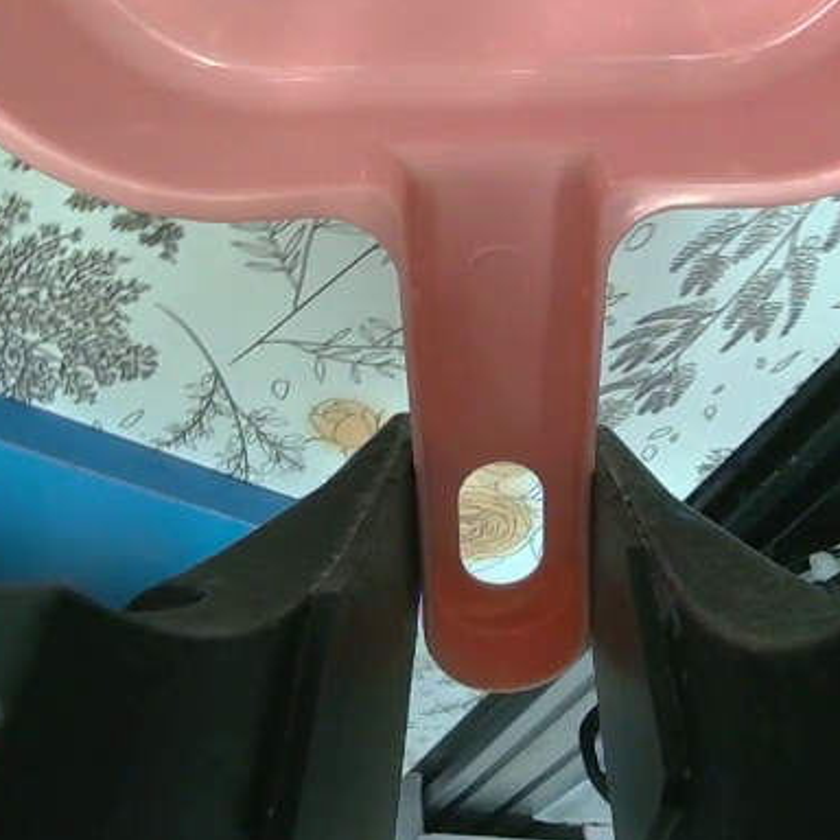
Q: What's the grasp width for the handle (mm)?
A: About 25 mm
